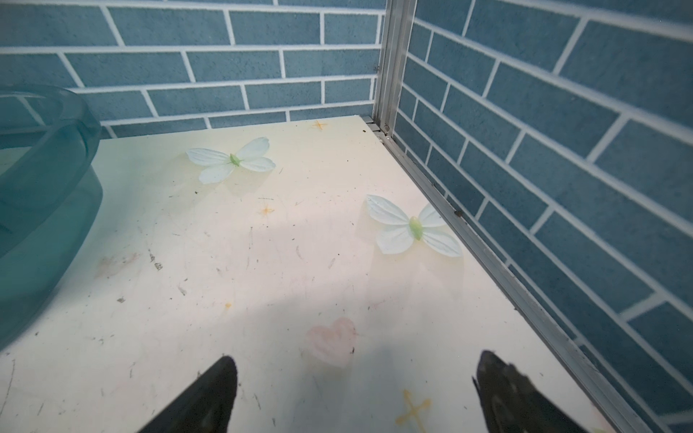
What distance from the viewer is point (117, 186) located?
275mm

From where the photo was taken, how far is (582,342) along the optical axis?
244 mm

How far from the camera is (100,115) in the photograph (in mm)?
341

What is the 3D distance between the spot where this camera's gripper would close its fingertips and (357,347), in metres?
0.096

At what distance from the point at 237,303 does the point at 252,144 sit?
23.6 cm

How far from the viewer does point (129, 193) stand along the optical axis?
26.9cm

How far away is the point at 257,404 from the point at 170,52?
397 millimetres

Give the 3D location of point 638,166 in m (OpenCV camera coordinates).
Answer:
(0.223, -0.041, 0.187)

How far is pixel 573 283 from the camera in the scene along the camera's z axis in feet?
0.803

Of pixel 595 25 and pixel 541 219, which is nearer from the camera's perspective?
pixel 595 25

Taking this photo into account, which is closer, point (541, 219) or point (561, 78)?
point (561, 78)

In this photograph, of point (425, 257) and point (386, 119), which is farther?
point (386, 119)

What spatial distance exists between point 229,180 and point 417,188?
0.238 metres

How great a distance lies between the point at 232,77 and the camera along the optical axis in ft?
1.168

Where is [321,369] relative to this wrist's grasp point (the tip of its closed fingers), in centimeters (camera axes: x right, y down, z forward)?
(-2.0, 4.5, 7.7)

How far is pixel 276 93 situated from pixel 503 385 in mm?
426

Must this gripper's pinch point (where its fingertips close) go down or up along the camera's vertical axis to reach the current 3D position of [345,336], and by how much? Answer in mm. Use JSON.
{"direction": "down", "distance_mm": 30}

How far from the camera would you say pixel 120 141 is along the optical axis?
33.5 centimetres

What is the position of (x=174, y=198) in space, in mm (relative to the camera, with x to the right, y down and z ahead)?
(-193, -26, 269)

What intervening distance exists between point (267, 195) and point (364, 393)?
212 mm

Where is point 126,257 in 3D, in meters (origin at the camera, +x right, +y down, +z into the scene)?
(-0.197, 0.028, 0.216)

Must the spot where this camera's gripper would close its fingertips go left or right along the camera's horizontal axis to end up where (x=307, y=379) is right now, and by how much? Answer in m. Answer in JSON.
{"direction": "left", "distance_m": 0.029}

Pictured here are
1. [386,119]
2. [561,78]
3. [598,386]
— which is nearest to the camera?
[598,386]

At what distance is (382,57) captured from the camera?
15.55 inches

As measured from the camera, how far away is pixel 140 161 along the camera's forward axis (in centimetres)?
30.8

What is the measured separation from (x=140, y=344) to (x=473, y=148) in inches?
15.75

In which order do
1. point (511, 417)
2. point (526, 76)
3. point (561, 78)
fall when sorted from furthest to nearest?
point (526, 76), point (561, 78), point (511, 417)
